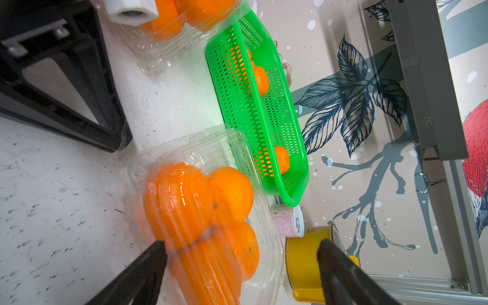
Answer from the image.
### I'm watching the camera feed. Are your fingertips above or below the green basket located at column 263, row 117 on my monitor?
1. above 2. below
2.

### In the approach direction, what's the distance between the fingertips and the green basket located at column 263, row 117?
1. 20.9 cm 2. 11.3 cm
1.

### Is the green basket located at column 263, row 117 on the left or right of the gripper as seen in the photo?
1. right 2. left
1.

